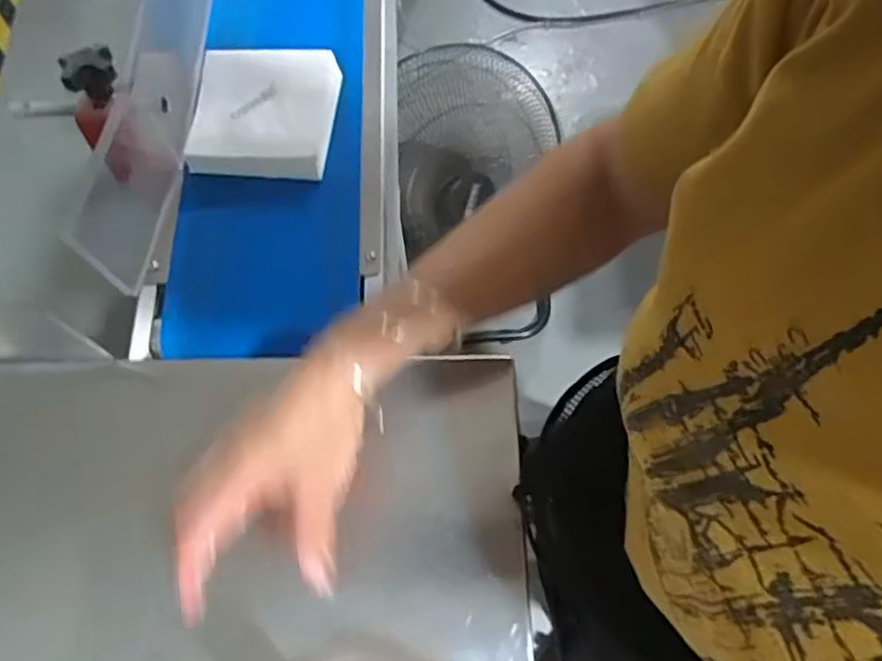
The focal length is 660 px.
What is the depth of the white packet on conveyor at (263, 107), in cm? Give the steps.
Edges: (194, 114), (336, 114)
Physical size ~ 12.6 cm
Size in pixels = 336 - 194 = 142 px
Depth = focal length * physical size / size in pixels = 660 * 12.6 / 142 = 58.6 cm
